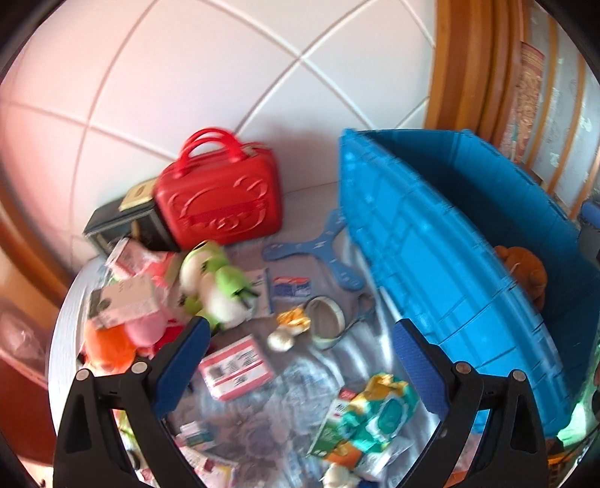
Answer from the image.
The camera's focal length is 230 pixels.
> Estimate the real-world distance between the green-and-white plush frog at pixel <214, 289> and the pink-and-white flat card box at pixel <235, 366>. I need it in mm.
148 mm
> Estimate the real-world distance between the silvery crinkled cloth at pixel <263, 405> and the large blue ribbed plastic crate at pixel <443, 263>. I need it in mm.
384 mm
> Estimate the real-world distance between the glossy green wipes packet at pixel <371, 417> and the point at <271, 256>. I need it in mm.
431 mm
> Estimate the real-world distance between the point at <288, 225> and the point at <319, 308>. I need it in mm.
286 mm
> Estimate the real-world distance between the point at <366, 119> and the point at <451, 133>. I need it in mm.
289 mm
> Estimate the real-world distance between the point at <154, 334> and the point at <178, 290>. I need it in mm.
205 mm
